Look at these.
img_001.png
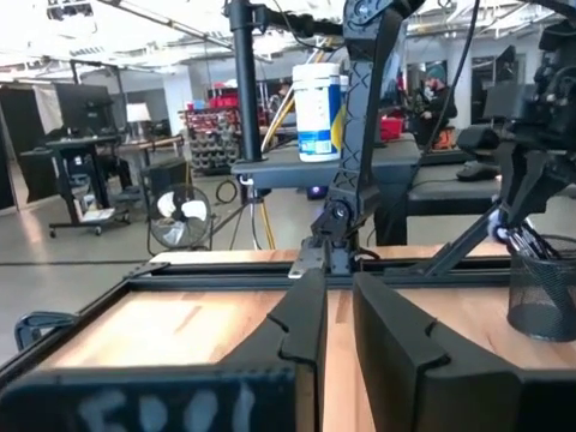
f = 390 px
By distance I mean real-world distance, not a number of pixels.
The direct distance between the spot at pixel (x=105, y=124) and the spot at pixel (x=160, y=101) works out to 1.28m.
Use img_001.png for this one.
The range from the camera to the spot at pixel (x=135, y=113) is 4.58m.
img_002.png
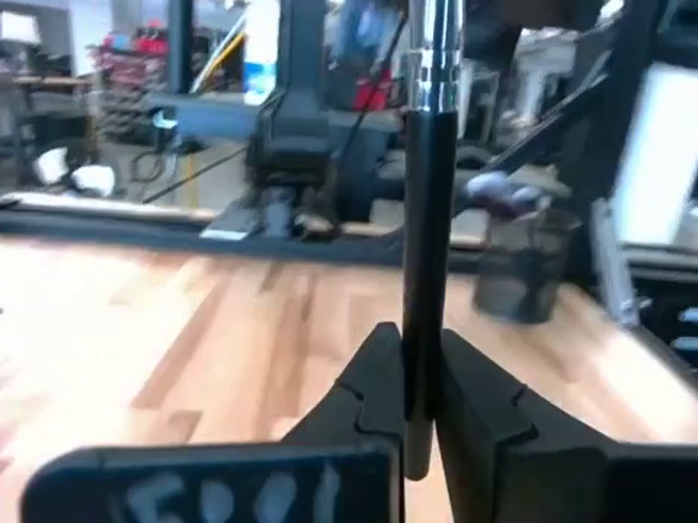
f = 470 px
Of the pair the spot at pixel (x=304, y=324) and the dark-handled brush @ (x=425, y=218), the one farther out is the spot at pixel (x=304, y=324).
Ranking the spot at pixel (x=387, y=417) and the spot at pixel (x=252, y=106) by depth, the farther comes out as the spot at pixel (x=252, y=106).
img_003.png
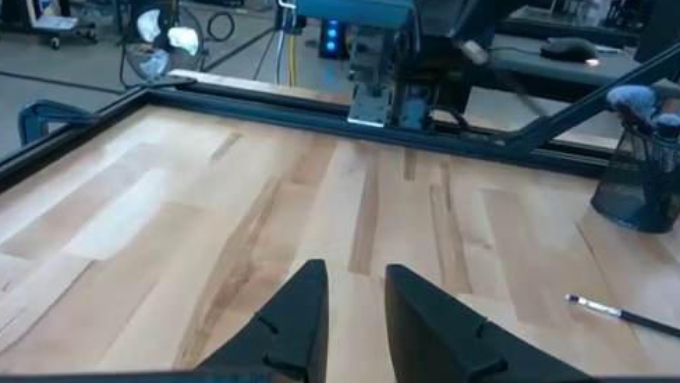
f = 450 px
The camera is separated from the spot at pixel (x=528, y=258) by 0.41m.
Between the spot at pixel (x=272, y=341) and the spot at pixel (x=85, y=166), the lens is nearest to the spot at pixel (x=272, y=341).
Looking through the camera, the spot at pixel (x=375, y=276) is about 0.36m away.
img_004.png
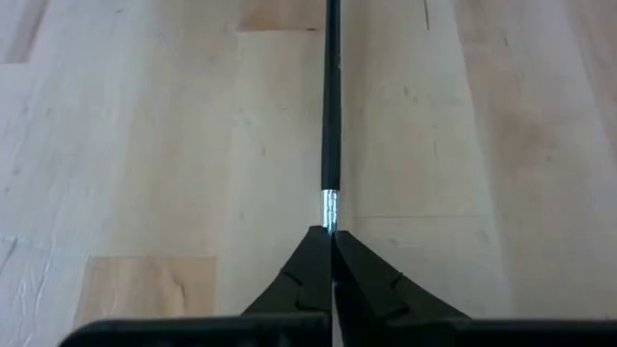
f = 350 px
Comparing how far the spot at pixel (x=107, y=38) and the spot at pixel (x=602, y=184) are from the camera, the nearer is the spot at pixel (x=602, y=184).
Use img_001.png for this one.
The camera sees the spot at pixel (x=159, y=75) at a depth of 5.23m.
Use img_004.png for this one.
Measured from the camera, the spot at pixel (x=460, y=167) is 0.09m away.
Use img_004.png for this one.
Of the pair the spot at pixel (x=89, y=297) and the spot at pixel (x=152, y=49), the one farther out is the spot at pixel (x=152, y=49).
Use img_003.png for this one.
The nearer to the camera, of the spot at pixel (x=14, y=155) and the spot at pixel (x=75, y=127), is the spot at pixel (x=14, y=155).
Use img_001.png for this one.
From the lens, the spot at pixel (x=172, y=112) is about 5.28m away.
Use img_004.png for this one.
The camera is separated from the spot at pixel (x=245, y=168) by 0.09m.
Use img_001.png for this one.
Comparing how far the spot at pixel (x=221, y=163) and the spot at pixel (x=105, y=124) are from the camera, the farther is the spot at pixel (x=221, y=163).
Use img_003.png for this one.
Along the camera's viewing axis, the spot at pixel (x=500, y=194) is 0.52m out.
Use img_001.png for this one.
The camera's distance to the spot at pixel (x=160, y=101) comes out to 5.30m.
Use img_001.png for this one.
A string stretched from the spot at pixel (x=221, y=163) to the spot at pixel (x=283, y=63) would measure 1.55m.
